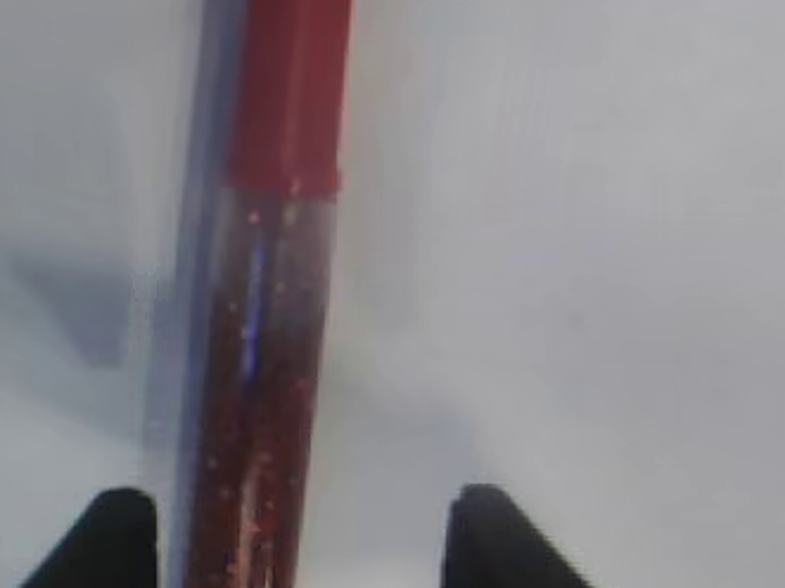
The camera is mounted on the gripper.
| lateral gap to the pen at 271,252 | left 3 mm |
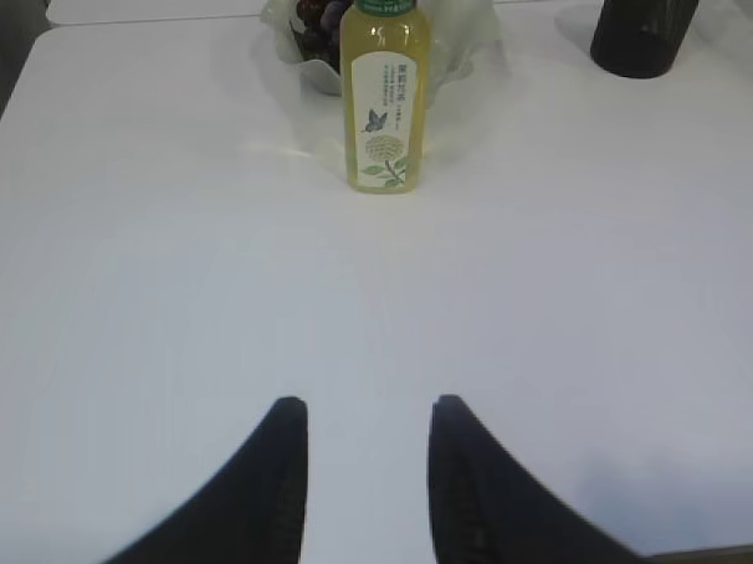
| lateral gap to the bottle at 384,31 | right 14 mm |
